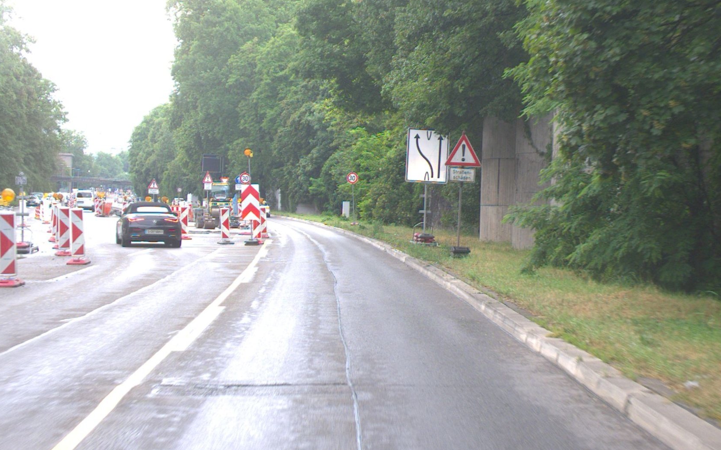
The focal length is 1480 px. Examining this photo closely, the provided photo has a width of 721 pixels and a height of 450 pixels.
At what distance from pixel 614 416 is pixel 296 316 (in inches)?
348

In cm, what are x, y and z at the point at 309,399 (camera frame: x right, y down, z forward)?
(-38, 129, 1098)

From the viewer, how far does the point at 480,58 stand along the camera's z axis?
155 ft

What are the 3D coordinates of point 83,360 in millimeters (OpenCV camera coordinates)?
(-2511, 1223, 13450)

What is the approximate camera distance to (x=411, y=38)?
168 feet

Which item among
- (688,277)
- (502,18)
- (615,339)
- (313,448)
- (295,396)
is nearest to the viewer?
(313,448)

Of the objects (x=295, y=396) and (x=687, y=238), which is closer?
(x=295, y=396)

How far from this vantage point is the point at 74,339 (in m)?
15.4

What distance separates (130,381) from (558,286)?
11.3 metres

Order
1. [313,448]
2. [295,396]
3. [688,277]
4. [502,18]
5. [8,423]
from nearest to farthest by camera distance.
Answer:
1. [313,448]
2. [8,423]
3. [295,396]
4. [688,277]
5. [502,18]

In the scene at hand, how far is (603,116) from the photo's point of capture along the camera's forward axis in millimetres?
18319

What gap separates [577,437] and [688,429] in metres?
0.81

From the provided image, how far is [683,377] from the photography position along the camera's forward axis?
11.0 m

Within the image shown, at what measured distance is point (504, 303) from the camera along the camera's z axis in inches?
756

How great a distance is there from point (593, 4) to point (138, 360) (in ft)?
22.0

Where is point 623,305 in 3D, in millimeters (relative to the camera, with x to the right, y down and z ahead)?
(3215, 980, 18043)

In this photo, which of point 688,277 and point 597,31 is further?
point 688,277

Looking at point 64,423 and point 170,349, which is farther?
point 170,349

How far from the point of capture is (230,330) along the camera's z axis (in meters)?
16.7

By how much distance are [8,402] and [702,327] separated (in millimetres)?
7755

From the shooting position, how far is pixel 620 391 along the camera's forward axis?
429 inches

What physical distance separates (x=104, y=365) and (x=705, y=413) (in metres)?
5.87

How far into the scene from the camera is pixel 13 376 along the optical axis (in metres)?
12.5
